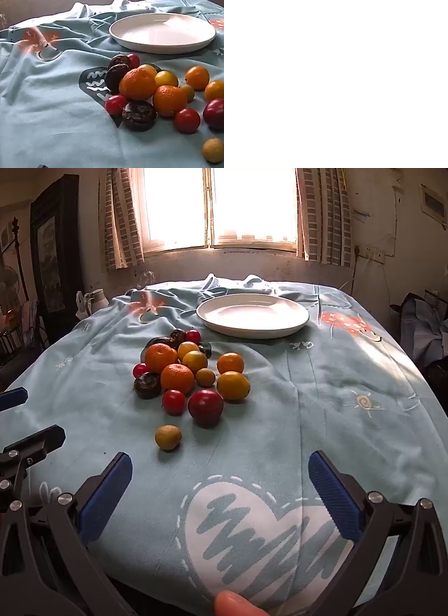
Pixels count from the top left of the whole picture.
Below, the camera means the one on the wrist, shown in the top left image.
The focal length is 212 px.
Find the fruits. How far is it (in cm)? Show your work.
Pixel: (166, 97)
Opposite edges: (152, 100), (187, 103)
Size in the image = sqrt((187 - 152)^2 + (103 - 100)^2) = 35 px
Actual size ≈ 4.5 cm
Depth = focal length * actual size / size in the image = 212 * 4.5 / 35 = 27.3 cm
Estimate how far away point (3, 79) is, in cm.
37.3
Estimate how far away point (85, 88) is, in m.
0.35
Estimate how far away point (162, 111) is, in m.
0.27
